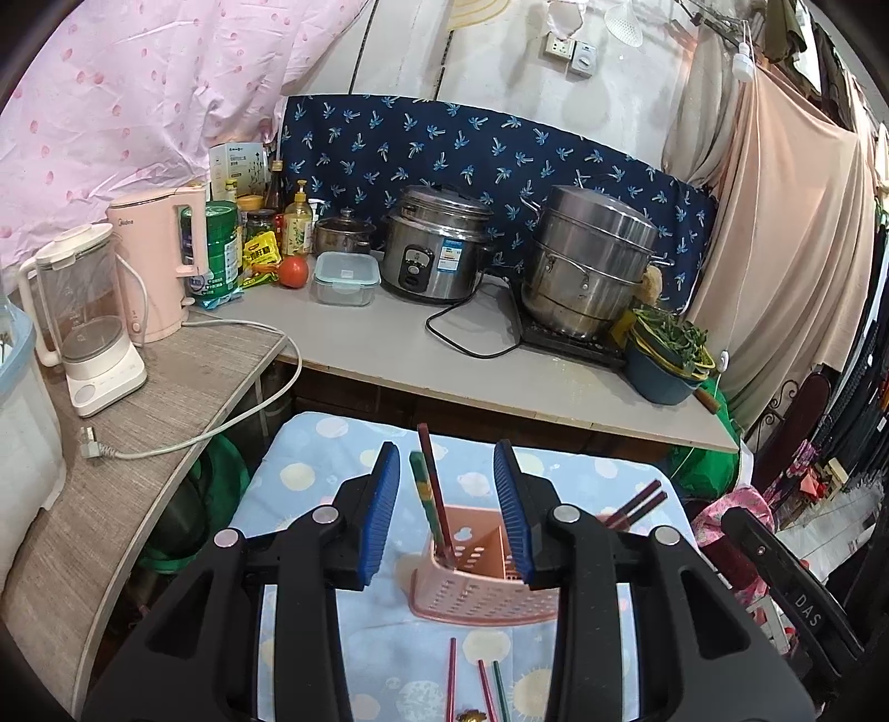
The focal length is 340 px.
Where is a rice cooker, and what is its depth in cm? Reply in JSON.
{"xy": [436, 247], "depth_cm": 72.5}
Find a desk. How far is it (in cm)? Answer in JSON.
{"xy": [389, 339], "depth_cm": 64.9}
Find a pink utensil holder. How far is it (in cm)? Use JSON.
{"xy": [478, 561], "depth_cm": 30.1}
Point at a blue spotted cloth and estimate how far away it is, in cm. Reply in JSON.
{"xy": [311, 472], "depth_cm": 40.8}
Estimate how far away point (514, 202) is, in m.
0.92
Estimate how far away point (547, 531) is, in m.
0.07
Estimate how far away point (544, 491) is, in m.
0.09
